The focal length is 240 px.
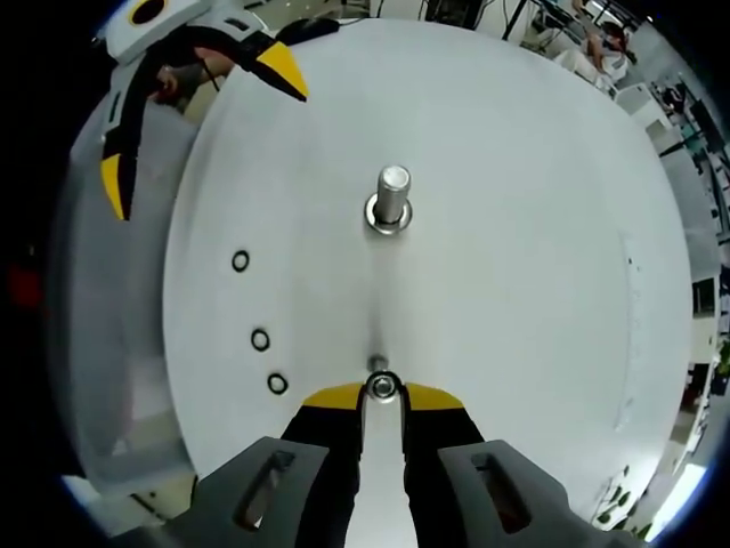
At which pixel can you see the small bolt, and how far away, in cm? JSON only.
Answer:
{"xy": [383, 386], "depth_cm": 12.4}

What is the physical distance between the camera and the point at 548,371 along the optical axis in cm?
17.8

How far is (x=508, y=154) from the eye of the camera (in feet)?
0.68

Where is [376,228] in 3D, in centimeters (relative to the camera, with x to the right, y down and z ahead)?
(0.2, -3.7, 17.4)

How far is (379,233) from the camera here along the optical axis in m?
0.19

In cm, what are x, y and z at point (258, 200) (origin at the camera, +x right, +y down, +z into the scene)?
(-10.4, -7.1, 19.3)

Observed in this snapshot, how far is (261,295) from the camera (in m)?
0.18

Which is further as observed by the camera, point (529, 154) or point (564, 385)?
point (529, 154)

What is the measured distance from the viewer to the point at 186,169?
199 mm

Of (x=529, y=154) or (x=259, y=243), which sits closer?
(x=259, y=243)

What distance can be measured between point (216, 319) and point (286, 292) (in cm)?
7.4

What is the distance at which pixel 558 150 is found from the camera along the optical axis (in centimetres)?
21.2

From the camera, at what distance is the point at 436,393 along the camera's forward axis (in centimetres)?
9.1

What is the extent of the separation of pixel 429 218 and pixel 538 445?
265 mm

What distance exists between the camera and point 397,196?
0.444 feet

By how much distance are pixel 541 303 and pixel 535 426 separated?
128 millimetres

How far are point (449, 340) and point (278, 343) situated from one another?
13.6cm
